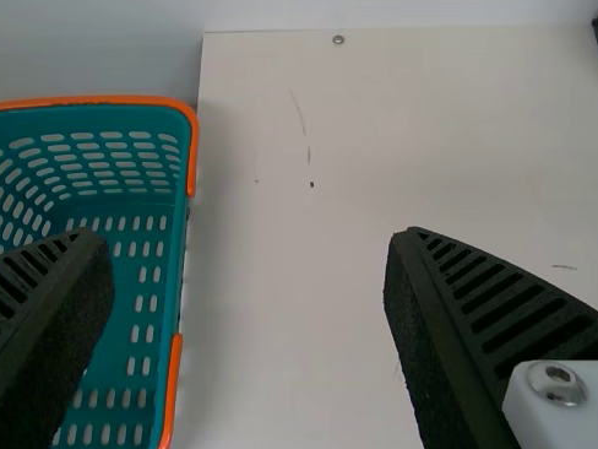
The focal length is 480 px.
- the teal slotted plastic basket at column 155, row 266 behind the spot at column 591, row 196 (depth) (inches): 4.5
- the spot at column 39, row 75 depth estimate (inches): 25.4
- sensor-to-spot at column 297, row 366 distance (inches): 16.8
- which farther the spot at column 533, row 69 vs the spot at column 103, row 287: spot at column 533, row 69
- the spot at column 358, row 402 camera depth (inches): 16.3
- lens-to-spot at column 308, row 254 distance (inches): 18.5
